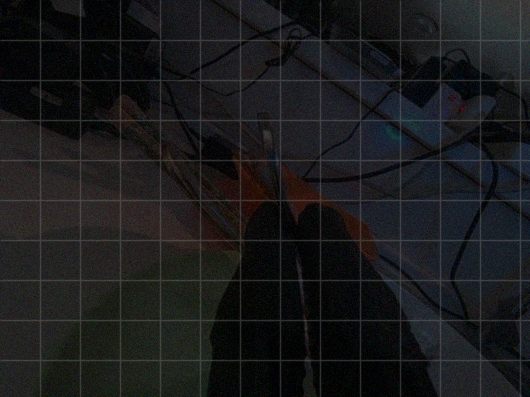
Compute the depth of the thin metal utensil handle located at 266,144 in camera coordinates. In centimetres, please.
9.8
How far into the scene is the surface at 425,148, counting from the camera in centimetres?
49.8
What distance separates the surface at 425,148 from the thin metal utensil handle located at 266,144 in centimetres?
47.0
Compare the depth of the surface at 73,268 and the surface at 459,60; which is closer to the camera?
surface at 73,268
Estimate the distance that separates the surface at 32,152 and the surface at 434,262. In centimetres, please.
55.4
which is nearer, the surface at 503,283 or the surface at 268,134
surface at 268,134
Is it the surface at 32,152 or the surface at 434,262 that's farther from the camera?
surface at 434,262
